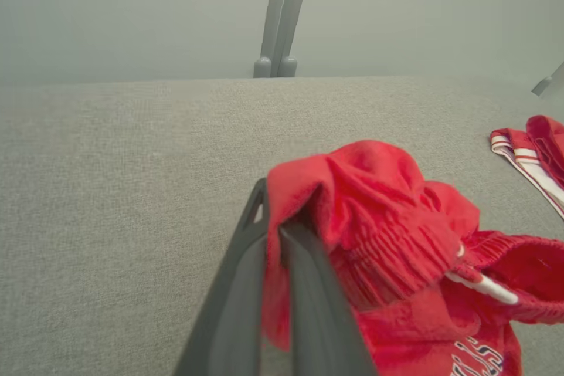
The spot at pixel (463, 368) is 42 mm above the work surface.
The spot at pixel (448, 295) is 62 mm above the work surface.
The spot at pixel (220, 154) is 0 mm above the work surface.
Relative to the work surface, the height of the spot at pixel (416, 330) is 57 mm.
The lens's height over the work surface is 197 mm.
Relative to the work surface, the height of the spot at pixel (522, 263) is 69 mm.
